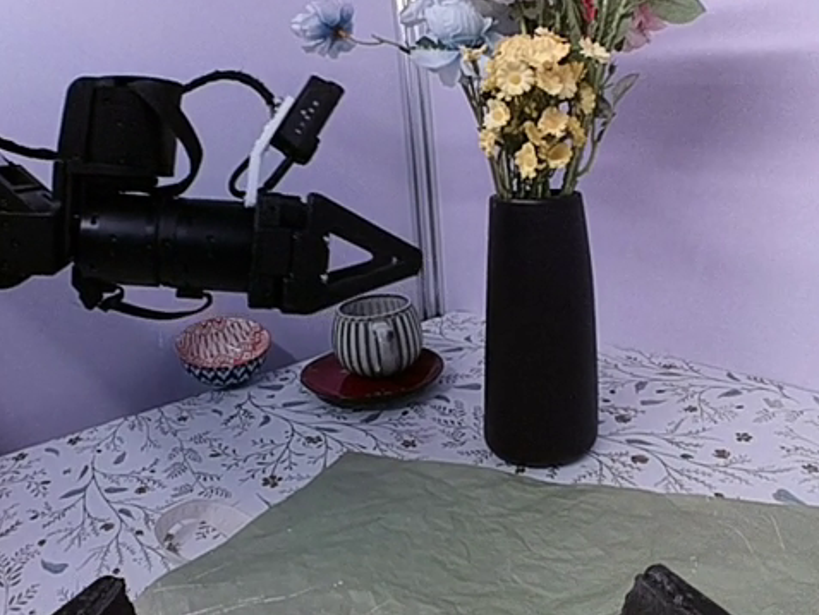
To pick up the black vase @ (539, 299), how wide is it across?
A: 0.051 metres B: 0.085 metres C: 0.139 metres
B
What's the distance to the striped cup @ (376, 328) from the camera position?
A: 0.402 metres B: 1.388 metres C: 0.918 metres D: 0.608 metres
D
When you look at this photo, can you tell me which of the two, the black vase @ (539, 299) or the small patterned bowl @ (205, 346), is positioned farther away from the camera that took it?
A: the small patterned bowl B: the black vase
A
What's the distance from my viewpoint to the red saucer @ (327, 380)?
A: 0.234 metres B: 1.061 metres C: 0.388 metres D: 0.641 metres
D
